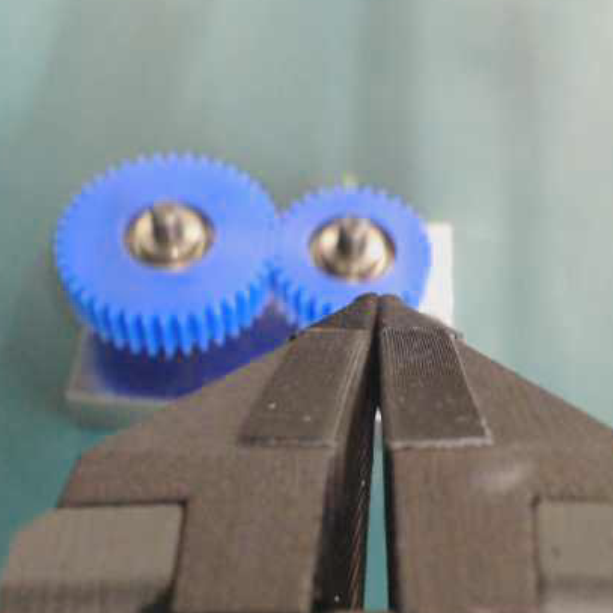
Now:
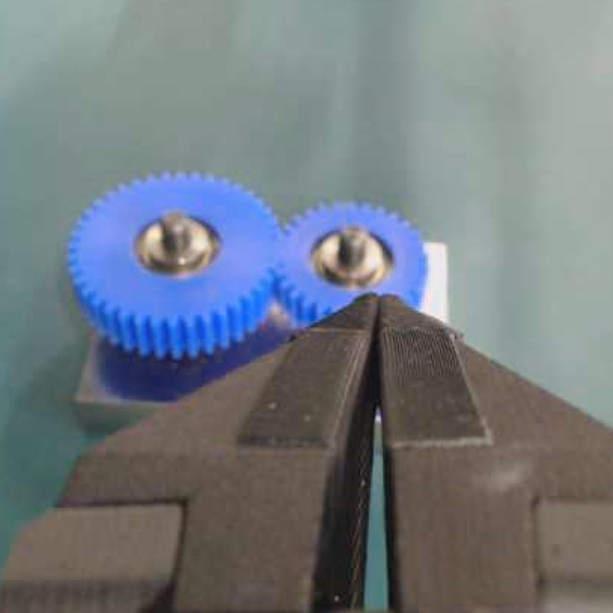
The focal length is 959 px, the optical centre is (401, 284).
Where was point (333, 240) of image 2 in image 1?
[333, 229]
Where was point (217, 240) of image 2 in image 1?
[211, 228]
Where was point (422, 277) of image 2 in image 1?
[425, 267]
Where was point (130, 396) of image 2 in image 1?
[123, 393]
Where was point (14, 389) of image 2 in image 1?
[4, 385]
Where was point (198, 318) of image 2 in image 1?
[191, 314]
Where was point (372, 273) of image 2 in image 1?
[374, 265]
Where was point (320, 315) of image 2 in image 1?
[319, 312]
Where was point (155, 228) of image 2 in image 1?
[146, 217]
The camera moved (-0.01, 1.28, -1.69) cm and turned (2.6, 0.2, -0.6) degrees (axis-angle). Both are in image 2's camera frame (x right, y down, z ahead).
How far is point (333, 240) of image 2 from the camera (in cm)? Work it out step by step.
Same point in image 1: (333, 229)
Lens distortion: small
Corrected for the turn = (333, 229) rotated by (-2.6, -0.2, 0.6) degrees = (330, 272)
Parallax in y = 272 - 240 = 32 px
Pixels from centre = 272 - 284 = -12 px
Depth = (focal length · move down - pixels from centre · move ahead) / parallax = (959 · 1.28 - (-12) · (-1.69)) / 32 = (1227.52 - 20.28) / 32 = 1207.24 / 32 = 37.7 cm
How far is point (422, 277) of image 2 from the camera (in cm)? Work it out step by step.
Same point in image 1: (425, 267)
Lens distortion: small
Corrected for the turn = (425, 267) rotated by (-2.6, -0.2, 0.6) degrees = (422, 311)
Parallax in y = 311 - 277 = 34 px
Pixels from centre = 311 - 284 = 27 px
Depth = (focal length · move down - pixels from centre · move ahead) / parallax = (959 · 1.28 - 27 · (-1.69)) / 34 = (1227.52 - (-45.63)) / 34 = 1273.15 / 34 = 37.4 cm
